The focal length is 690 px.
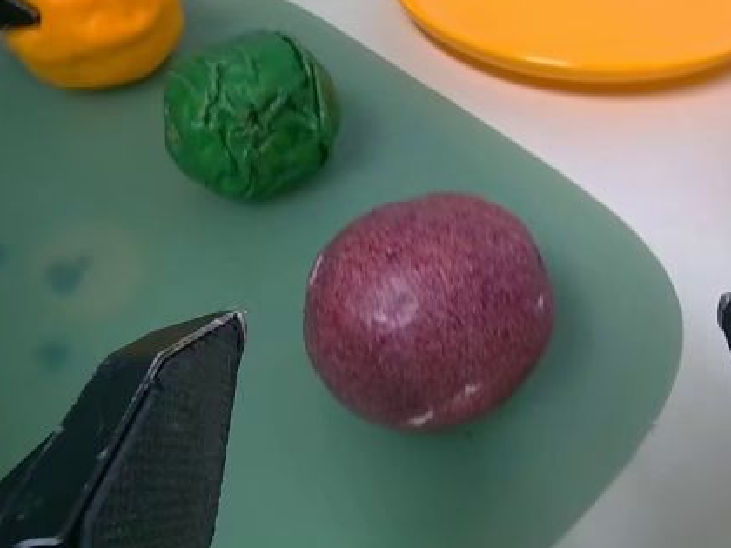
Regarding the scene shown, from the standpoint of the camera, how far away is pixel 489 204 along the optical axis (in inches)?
6.77

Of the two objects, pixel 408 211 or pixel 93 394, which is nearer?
pixel 93 394

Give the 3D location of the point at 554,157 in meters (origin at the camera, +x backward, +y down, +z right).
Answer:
(-0.256, -0.044, 0.072)

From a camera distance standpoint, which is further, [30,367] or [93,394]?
[30,367]

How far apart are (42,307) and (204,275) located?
0.051m

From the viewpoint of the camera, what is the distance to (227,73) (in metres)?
0.219

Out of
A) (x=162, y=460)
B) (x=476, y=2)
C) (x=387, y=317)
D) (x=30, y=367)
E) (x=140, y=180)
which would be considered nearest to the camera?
(x=162, y=460)

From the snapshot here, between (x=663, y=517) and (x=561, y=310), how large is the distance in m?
0.066

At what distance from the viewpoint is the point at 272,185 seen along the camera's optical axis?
232 mm

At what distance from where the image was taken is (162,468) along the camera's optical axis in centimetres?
7.2

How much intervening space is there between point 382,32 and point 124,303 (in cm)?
18.1

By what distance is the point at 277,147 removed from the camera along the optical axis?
22.3 centimetres

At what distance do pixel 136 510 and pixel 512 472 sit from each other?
12.6 centimetres

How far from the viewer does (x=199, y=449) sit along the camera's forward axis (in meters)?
0.082

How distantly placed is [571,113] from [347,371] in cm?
16.8

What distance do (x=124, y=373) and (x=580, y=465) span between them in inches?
5.26

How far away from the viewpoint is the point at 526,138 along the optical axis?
0.265 metres

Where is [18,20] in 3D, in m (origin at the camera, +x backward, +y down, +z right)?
(-0.259, -0.092, -0.126)

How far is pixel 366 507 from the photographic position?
0.171 meters

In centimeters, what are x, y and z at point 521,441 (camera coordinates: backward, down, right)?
(-17.9, 4.4, 4.1)

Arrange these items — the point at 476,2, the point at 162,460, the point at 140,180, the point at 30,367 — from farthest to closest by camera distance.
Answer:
the point at 476,2
the point at 140,180
the point at 30,367
the point at 162,460

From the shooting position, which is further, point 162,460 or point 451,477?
point 451,477

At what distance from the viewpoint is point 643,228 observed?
8.94 inches
